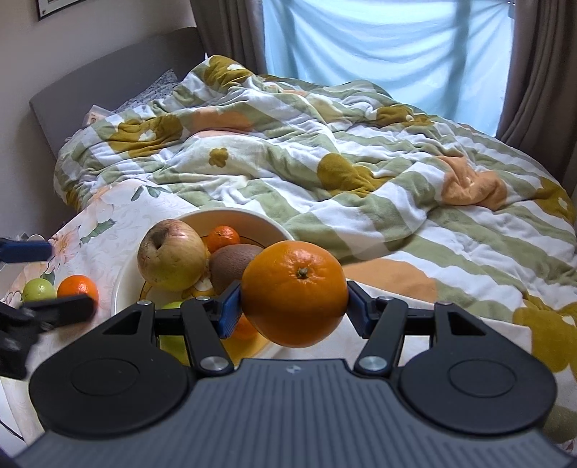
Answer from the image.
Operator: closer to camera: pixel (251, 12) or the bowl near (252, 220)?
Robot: The bowl near (252, 220)
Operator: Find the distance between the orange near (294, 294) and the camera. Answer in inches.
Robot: 4.3 in
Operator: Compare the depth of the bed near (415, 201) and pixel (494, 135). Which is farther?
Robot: Pixel (494, 135)
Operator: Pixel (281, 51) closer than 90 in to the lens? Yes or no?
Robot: Yes
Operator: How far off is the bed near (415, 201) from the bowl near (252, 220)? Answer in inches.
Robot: 15.8 in
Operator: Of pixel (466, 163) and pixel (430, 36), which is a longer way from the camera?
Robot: Pixel (430, 36)
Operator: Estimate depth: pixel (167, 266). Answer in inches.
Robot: 8.6 in
